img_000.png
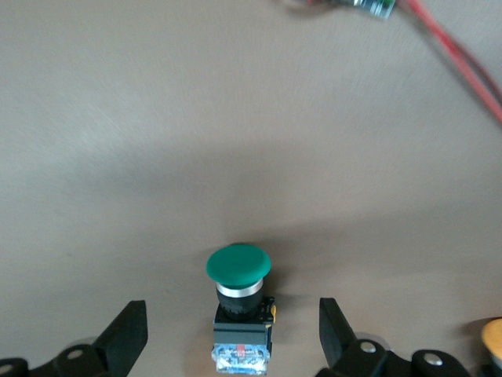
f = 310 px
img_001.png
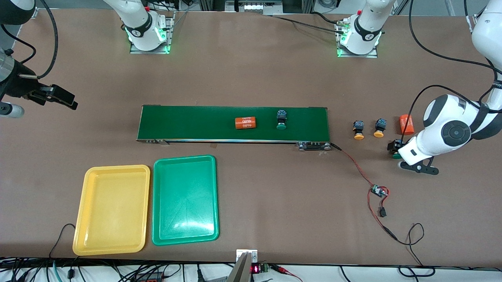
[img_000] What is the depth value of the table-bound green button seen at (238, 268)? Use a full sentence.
The table-bound green button seen at (238, 268) sits 17.6 cm from the camera.

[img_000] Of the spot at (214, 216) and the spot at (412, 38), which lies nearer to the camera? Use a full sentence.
Comparing how far the spot at (214, 216) and the spot at (412, 38) are from the camera, the nearer is the spot at (412, 38).

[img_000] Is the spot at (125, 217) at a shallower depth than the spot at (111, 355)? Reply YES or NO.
NO

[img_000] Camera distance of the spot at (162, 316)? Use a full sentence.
Measured from the camera, the spot at (162, 316) is 21.9 cm away.

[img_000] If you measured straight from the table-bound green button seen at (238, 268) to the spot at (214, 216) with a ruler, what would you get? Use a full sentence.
The real-world distance between the table-bound green button seen at (238, 268) and the spot at (214, 216) is approximately 3.8 cm.

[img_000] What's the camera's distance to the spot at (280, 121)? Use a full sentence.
The z-distance from the camera to the spot at (280, 121) is 17.5 cm.

